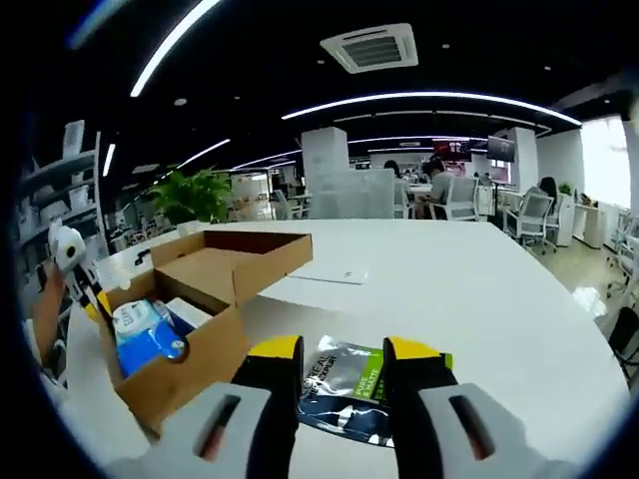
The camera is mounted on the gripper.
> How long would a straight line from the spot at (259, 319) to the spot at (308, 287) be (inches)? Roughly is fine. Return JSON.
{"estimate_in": 4}
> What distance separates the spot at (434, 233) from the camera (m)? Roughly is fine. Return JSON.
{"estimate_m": 0.66}
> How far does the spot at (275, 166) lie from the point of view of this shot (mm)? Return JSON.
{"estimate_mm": 4533}
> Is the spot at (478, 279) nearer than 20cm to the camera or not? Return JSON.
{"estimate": false}
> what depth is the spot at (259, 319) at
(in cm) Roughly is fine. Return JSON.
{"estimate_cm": 25}
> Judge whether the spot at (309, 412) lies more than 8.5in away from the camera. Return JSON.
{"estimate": false}
